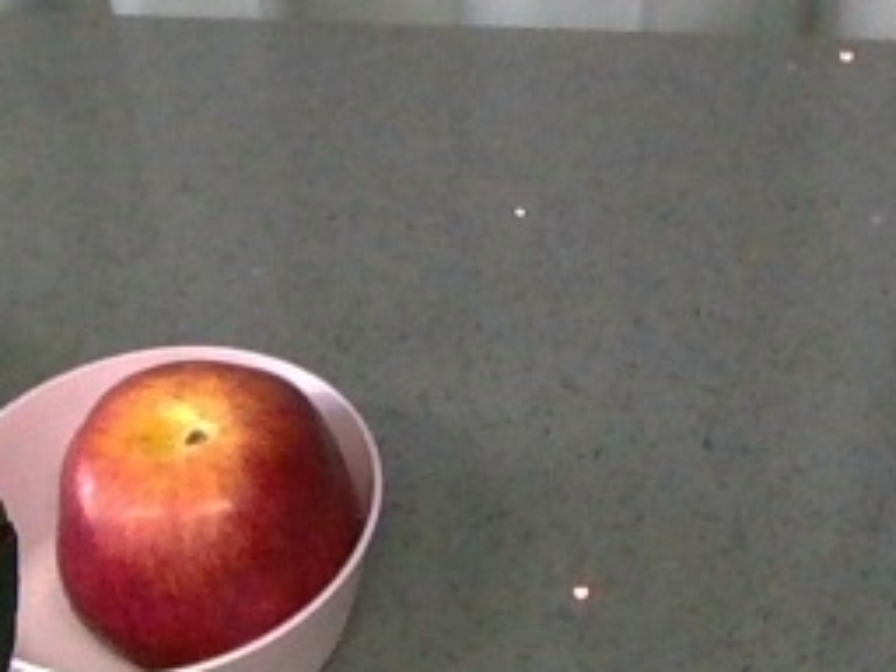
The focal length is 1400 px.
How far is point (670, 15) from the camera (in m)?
0.71
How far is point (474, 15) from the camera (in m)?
0.73
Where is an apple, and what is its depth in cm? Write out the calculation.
Position in the image: (208, 502)
Endpoints: (62, 572), (331, 438)
Size in the image = sqrt((331 - 62)^2 + (572 - 438)^2) = 301 px
Real size: about 7.6 cm
Distance from the camera = focal length * real size / size in the image = 1400 * 7.6 / 301 = 35.3 cm
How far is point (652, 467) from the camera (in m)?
0.45
